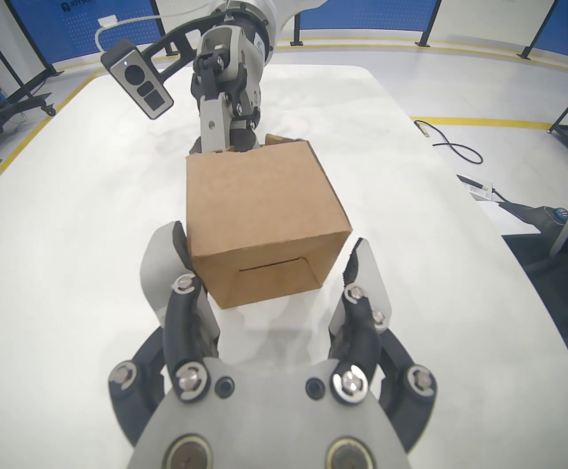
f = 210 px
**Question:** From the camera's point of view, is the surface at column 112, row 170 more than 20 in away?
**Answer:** No

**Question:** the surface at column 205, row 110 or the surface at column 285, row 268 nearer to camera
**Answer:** surface at column 285, row 268

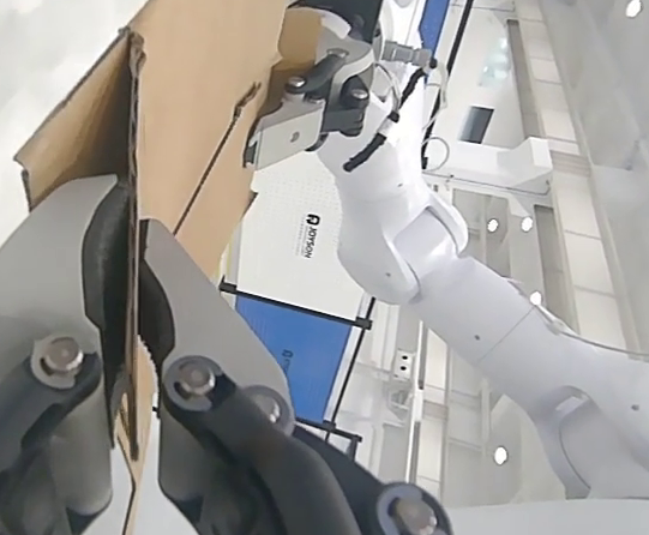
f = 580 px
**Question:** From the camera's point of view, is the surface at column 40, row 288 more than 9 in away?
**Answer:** No

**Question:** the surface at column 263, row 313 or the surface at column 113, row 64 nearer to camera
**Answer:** surface at column 113, row 64

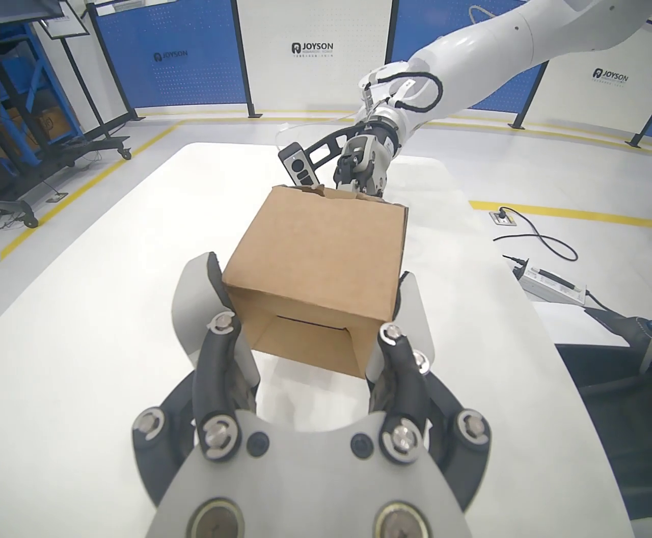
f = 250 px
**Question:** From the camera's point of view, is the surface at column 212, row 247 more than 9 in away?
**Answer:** Yes

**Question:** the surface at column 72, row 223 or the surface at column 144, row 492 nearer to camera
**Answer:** surface at column 144, row 492

